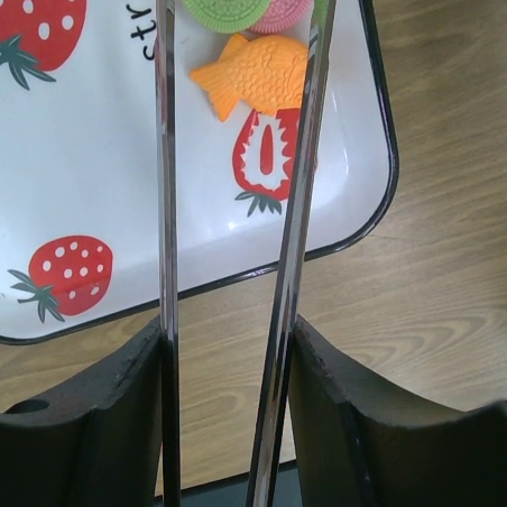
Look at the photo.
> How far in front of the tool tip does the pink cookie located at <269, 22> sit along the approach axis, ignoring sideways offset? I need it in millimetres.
That'd be 141 mm.
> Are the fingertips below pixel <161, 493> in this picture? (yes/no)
No.
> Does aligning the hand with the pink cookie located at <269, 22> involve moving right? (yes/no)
Yes.
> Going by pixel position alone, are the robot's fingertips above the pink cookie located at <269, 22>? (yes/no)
No.
